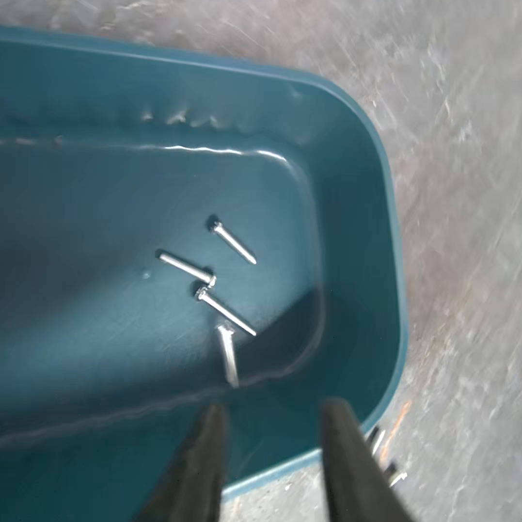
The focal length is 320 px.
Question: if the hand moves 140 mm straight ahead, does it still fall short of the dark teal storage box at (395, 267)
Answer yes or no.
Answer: No.

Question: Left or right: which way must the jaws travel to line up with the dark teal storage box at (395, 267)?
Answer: right

